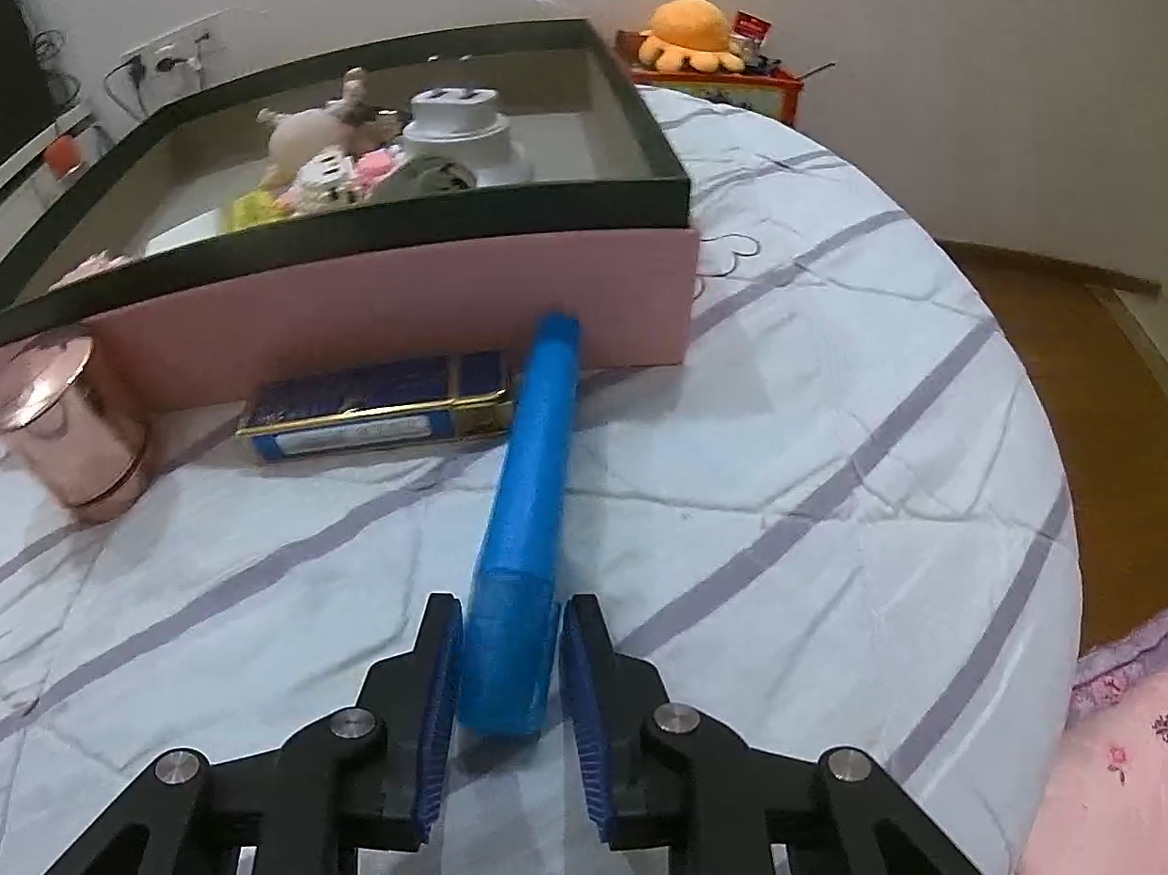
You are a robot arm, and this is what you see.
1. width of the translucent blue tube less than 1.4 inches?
Yes
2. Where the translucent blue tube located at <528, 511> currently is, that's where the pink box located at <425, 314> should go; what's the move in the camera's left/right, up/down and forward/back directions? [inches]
Right by 1.0 inches, then down by 2.0 inches, then back by 1.4 inches
